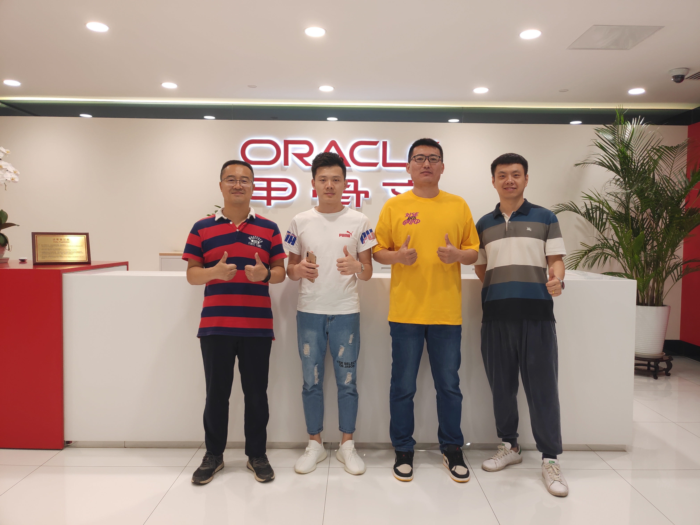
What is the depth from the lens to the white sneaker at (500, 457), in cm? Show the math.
Edges: (481, 466), (521, 451)
Actual span across the view ≈ 24.3 cm
Span in the image = √((521 - 481)² + (466 - 451)²) = 43 px
Focal length ≈ 550 px
Depth = focal length × actual span / span in the image = 550 × 24.3 / 43 = 310.8 cm
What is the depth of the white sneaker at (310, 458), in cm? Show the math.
Edges: (321, 442), (302, 473)
Actual span across the view ≈ 20.5 cm
Span in the image = √((321 - 302)² + (473 - 442)²) = 36 px
Depth = focal length × actual span / span in the image = 550 × 20.5 / 36 = 313.2 cm
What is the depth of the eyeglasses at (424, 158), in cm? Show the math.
Edges: (410, 159), (441, 159)
Actual span across the view ≈ 16.5 cm
Span in the image = 441 - 410 = 31 px
Depth = focal length × actual span / span in the image = 550 × 16.5 / 31 = 292.7 cm
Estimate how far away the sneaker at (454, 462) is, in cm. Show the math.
Edges: (448, 444), (462, 482)
Actual span across the view ≈ 22.5 cm
Span in the image = √((462 - 448)² + (482 - 444)²) = 40 px
Depth = focal length × actual span / span in the image = 550 × 22.5 / 40 = 309.4 cm
